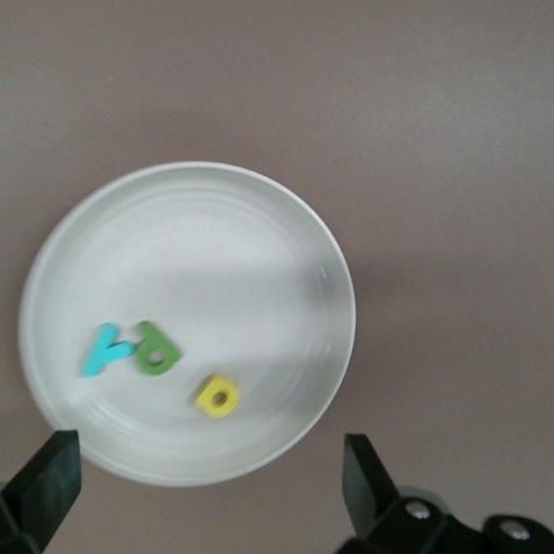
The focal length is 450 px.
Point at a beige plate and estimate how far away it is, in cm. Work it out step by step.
Location: (197, 256)
Endpoints: (19, 324), (355, 324)
Size in the image = 355 - 19 = 336 px
Real size ~ 20.0 cm
Depth = focal length * real size / size in the image = 450 * 20.0 / 336 = 26.8 cm
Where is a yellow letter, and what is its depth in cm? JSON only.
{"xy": [217, 395], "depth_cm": 29.9}
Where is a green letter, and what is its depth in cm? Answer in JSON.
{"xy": [155, 349], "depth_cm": 28.3}
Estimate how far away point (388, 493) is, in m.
0.114
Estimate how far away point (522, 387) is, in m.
0.355
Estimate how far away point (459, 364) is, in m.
0.339
